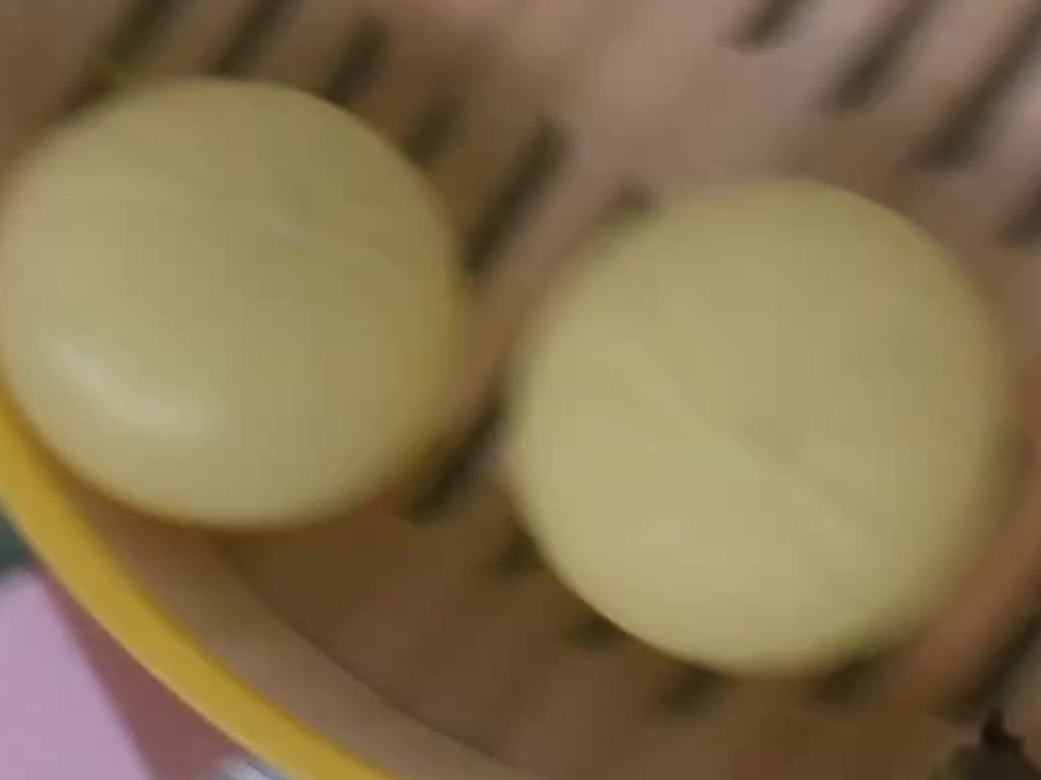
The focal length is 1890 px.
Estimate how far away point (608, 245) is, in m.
0.21
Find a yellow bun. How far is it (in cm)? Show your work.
Location: (220, 280)
Edges: (181, 517), (259, 86)
Apparent size = √((259 − 181)² + (517 − 86)²) = 438 px
Physical size ≈ 4.9 cm
Distance = focal length × physical size / apparent size = 1890 × 4.9 / 438 = 21.1 cm
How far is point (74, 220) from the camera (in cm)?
20.3
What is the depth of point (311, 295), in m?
0.20
